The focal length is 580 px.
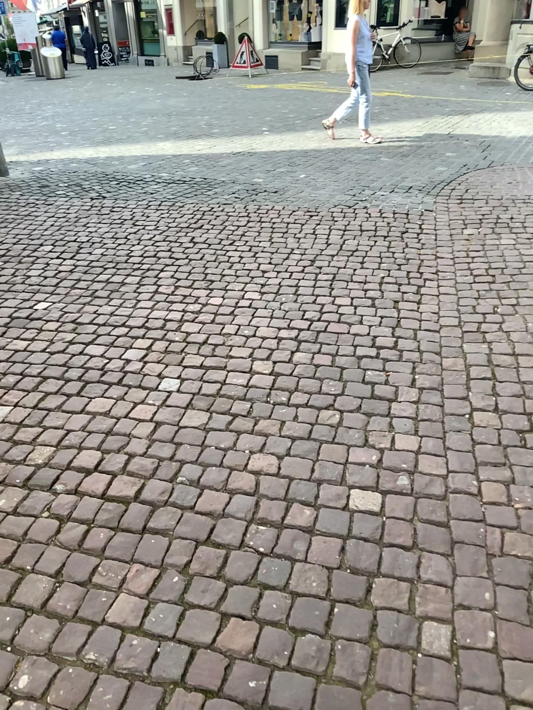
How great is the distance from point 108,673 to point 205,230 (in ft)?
11.7

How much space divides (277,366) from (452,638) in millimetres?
1475

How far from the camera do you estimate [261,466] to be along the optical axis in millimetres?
2160

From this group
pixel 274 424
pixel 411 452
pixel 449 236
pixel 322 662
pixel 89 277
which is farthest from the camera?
pixel 449 236

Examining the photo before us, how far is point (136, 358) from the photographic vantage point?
9.43 feet

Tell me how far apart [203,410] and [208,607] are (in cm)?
96

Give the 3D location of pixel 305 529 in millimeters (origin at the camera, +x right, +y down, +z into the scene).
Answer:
(129, 587, 1879)

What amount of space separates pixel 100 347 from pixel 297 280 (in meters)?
1.33

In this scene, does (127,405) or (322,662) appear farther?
(127,405)

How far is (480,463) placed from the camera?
212 cm

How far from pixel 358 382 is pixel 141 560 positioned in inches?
49.7

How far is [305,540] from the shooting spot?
1838 mm

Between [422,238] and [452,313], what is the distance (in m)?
1.27

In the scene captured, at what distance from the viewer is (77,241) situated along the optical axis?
443 centimetres

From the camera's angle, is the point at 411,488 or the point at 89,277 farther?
the point at 89,277

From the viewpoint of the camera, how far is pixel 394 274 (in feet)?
12.2

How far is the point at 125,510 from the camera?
1.97m

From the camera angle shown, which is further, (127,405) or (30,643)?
(127,405)

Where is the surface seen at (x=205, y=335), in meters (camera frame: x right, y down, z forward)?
(-0.31, -0.06, 3.06)

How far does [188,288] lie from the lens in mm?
3609

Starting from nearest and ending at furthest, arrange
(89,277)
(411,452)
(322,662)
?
(322,662) → (411,452) → (89,277)

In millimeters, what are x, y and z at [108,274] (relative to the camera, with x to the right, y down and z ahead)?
(-1032, -478, 3840)

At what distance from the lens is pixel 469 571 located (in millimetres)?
1707
